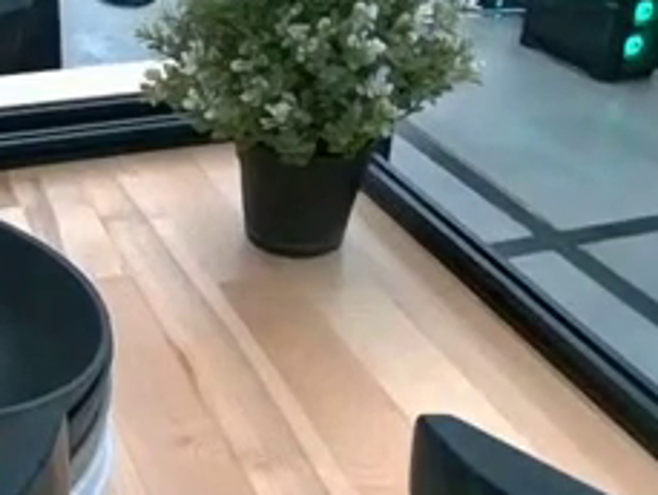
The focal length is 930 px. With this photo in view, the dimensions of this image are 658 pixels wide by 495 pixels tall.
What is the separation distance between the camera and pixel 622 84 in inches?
151.12

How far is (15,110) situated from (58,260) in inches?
17.12

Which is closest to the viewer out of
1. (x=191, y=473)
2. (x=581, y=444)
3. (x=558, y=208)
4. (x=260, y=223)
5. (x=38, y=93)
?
(x=191, y=473)

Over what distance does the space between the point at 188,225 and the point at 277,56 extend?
16.2cm

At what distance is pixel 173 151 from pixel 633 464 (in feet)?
1.381

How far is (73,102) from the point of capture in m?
0.751

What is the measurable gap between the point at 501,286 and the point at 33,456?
0.510 m

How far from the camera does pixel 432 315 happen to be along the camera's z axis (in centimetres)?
57.1

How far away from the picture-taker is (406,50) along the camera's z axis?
521 mm

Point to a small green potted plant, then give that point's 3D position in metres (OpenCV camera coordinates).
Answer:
[308,35], at (-0.013, -0.112, 0.507)

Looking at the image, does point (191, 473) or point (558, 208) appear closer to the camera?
point (191, 473)

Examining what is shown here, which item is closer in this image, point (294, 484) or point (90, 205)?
point (294, 484)

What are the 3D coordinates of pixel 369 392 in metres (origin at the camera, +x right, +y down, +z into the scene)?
(0.019, 0.077, 0.499)

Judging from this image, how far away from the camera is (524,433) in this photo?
488 mm

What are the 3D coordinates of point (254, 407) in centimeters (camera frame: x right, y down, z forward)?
(-4.0, 8.3, 47.7)

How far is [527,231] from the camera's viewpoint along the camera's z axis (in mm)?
2678

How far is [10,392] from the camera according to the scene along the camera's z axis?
1.099 feet

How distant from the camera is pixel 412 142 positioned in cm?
313.5
